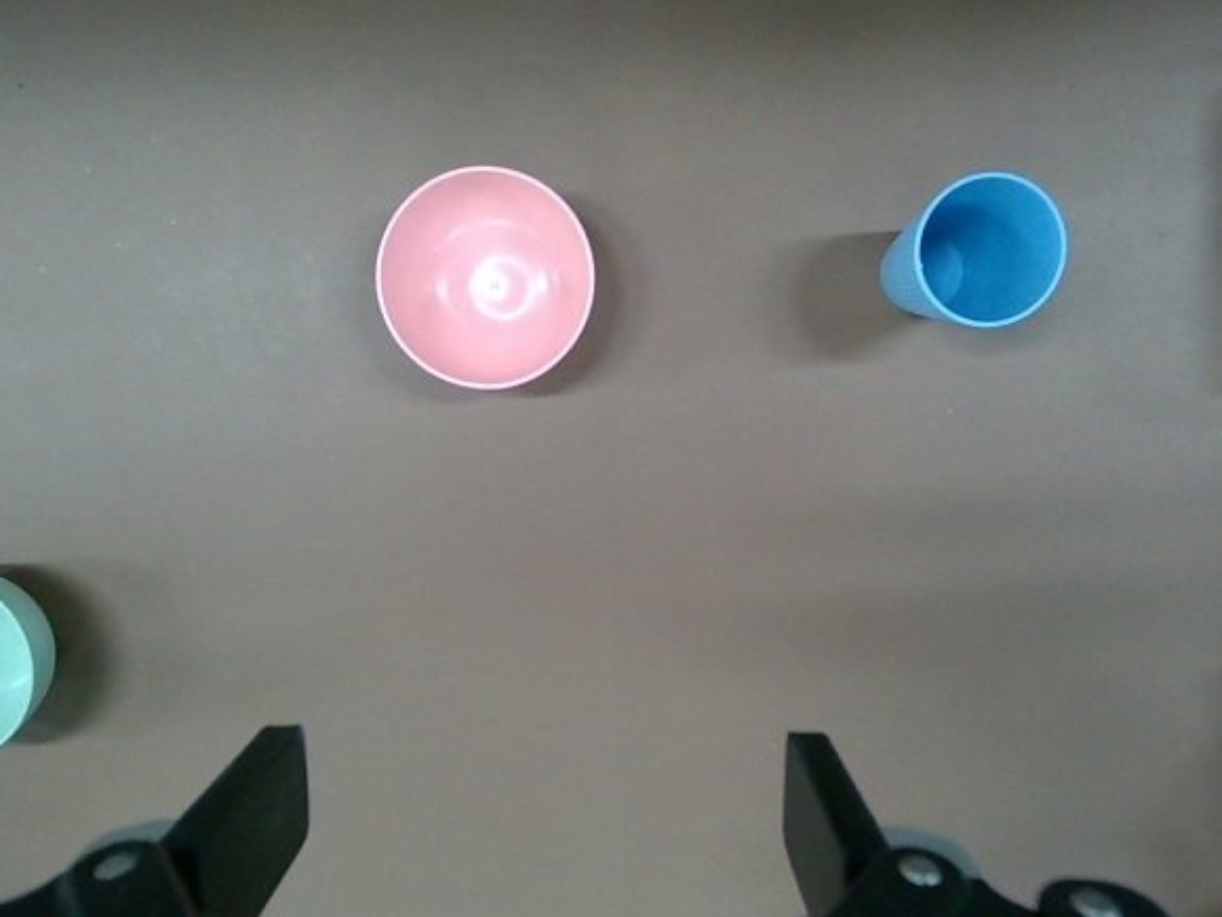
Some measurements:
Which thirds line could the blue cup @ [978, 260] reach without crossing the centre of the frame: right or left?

right

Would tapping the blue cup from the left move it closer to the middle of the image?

no

